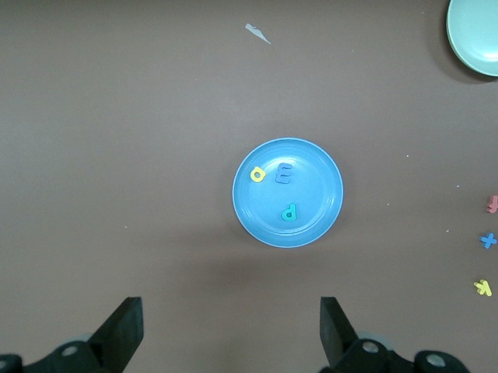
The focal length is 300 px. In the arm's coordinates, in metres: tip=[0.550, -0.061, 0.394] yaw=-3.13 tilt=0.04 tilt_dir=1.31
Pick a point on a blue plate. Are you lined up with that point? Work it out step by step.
Blue plate: at (320, 180)
Spot straight below the gripper: (248, 197)
Gap right in the image ≈ 0.132 m
Gap up in the image ≈ 0.027 m
Image right, in the arm's axes = (cos(yaw), sin(yaw)) = (cos(-3.13), sin(-3.13)) = (-1.000, -0.012)
Image up, in the arm's axes = (-sin(yaw), cos(yaw)) = (0.012, -1.000)
Move = gap right × image right + gap up × image up = 0.132 × (-1.000, -0.012) + 0.027 × (0.012, -1.000) = (-0.132, -0.029) m
Target = tip + move = (0.550, -0.061) + (-0.132, -0.029) = (0.418, -0.090) m
Length of the move = √((-0.132)² + (-0.029)²) = 0.135 m
Lined up (within 0.02 m)? 0.135 ≥ 0.02, so no
